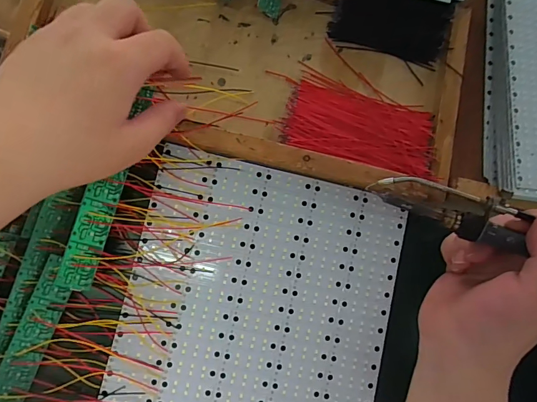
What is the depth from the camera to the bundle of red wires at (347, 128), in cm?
36.6
